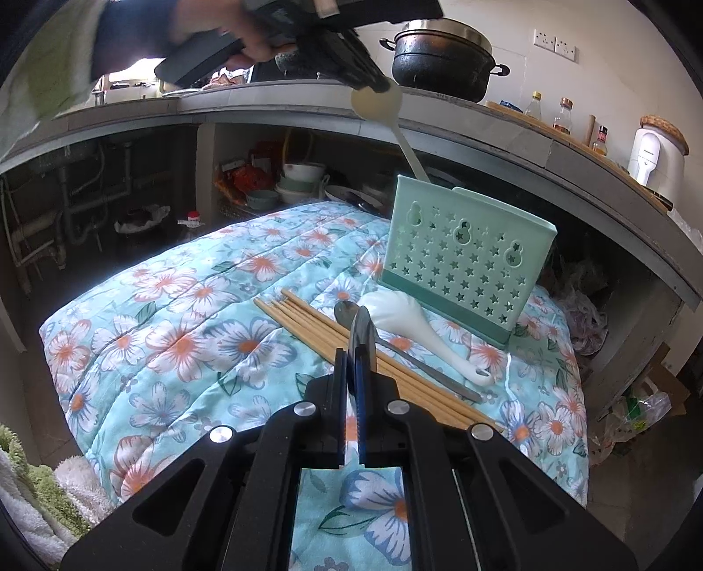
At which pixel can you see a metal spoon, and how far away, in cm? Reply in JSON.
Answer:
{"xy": [363, 334], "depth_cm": 12.3}

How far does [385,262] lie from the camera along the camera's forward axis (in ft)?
1.12

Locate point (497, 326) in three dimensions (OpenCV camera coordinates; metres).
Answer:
(0.166, 0.040, 0.269)

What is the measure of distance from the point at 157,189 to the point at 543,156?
147.8 centimetres

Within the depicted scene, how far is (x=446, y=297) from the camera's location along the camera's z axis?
300 mm

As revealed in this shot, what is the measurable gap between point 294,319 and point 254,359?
0.06 m

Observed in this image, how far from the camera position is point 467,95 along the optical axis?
51.7cm

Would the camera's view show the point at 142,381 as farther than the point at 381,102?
No

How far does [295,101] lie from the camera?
49.9 cm

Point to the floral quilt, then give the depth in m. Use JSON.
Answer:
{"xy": [175, 307], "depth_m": 0.217}

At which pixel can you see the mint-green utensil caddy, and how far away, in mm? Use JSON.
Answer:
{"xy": [466, 246], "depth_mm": 265}

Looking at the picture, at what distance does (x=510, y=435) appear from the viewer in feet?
0.58

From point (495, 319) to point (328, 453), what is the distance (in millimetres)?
263

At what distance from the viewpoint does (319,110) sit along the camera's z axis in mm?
486

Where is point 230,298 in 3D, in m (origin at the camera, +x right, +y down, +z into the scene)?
(-0.117, 0.008, 0.250)

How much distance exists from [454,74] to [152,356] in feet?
2.52

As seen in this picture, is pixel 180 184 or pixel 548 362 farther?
pixel 180 184

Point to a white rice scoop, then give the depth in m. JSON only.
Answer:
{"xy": [409, 322], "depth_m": 0.267}

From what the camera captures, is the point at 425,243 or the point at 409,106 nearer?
the point at 425,243

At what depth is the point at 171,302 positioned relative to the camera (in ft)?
0.73

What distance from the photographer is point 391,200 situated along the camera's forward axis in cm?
86.2
